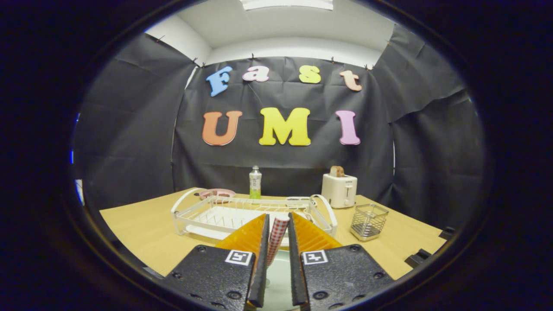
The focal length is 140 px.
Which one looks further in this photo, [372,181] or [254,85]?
[254,85]

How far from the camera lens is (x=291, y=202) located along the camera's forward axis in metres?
0.487

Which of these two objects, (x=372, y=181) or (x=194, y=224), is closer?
(x=194, y=224)

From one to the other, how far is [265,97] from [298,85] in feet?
0.942

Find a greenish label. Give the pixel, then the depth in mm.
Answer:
(255, 182), 638 mm

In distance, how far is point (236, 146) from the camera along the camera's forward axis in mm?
894

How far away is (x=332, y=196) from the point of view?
22.96 inches

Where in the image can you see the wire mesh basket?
(368, 221)

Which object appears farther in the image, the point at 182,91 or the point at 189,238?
the point at 182,91

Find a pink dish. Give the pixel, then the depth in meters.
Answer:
[218, 192], 0.703 meters

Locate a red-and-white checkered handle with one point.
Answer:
(276,238)

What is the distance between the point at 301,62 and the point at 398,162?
126.2 centimetres

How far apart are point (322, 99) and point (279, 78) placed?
0.396 m

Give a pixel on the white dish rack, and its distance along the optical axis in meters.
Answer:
(215, 214), 0.422 meters

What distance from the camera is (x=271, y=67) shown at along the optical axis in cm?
94.5

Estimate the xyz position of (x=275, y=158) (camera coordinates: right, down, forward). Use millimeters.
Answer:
(-29, -4, 889)

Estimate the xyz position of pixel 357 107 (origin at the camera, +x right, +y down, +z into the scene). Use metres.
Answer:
(0.596, -0.457, 0.885)

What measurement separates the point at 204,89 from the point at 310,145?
1030 millimetres

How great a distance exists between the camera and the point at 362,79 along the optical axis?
0.909 m

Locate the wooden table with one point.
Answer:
(142, 228)

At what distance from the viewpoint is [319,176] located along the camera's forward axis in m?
0.861

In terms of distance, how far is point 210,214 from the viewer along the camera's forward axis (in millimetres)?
412

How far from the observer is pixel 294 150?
2.923 ft
